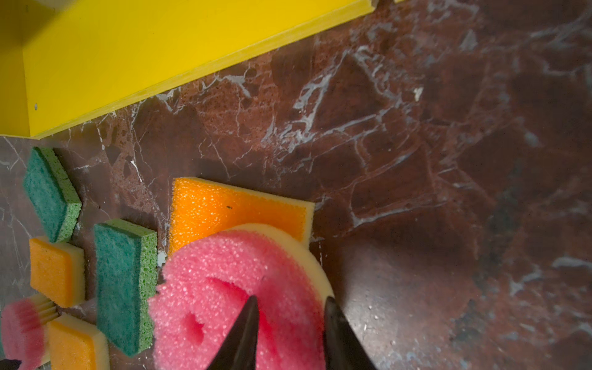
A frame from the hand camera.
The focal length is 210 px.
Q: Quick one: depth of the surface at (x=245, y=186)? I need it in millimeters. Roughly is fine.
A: 164 millimeters
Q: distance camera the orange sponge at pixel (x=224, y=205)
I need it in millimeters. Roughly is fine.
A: 147 millimeters
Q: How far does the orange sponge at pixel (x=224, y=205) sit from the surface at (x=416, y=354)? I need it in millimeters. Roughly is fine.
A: 144 millimeters
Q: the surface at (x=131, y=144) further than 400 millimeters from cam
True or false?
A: false
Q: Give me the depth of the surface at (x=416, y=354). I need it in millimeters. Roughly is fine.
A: 119 millimeters
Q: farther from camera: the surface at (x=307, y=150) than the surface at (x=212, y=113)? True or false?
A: false
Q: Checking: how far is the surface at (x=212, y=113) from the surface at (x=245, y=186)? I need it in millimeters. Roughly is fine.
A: 65 millimeters
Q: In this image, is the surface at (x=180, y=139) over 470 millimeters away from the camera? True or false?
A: false
